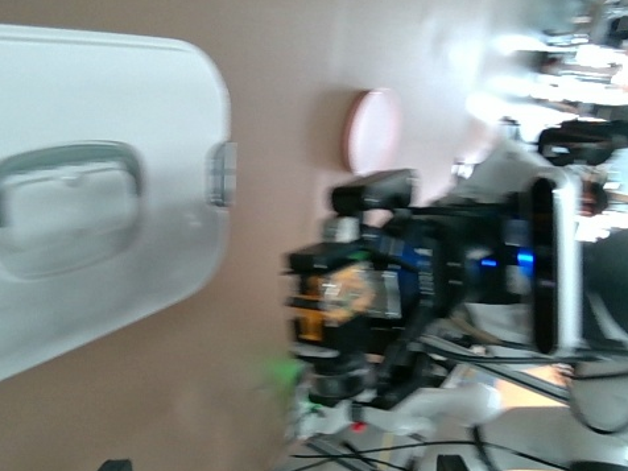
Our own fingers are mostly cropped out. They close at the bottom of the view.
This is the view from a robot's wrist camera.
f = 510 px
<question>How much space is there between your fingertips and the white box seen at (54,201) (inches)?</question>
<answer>Close to 11.3 in.</answer>
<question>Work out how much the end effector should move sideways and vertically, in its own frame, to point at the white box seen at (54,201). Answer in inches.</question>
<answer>The sideways and vertical offset from the gripper's axis to the white box seen at (54,201) is 7.0 in to the left and 3.7 in up.</answer>
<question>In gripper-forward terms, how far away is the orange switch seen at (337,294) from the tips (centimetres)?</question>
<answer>Roughly 12.5 cm ahead of the tips.</answer>
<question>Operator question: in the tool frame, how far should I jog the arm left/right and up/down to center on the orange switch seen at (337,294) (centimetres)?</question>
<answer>Go 1.9 cm to the right and 3.9 cm up.</answer>
